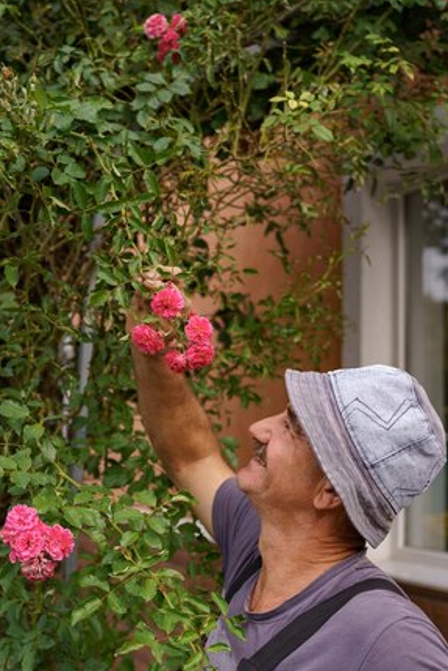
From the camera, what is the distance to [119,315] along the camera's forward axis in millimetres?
2444

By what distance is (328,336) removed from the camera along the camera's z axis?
3.61 metres

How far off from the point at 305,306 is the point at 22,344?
0.93 meters

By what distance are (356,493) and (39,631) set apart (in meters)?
0.93

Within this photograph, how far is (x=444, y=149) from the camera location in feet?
14.0

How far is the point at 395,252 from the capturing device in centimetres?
485

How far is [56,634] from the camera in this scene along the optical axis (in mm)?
2531

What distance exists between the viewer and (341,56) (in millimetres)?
2910

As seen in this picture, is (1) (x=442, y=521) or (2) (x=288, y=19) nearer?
(2) (x=288, y=19)

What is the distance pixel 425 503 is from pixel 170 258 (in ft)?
9.79

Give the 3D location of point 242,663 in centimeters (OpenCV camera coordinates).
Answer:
(3, 57, 188)

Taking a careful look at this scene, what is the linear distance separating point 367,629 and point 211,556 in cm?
90

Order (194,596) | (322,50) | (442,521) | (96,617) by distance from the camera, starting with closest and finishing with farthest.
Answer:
(194,596) < (96,617) < (322,50) < (442,521)

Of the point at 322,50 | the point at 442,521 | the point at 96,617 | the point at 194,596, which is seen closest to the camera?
the point at 194,596

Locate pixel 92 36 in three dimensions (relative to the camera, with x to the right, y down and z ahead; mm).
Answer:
(-342, -778, 2895)

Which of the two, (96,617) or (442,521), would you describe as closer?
(96,617)

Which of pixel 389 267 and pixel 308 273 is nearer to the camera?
pixel 308 273

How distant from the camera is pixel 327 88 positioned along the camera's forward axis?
8.61 feet

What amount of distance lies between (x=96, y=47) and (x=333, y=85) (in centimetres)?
58

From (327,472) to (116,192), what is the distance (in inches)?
27.3

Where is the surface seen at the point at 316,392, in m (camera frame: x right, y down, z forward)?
(0.16, 0.10, 1.96)

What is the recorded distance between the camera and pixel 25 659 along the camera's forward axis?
2.30 metres

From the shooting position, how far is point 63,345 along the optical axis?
9.33 ft
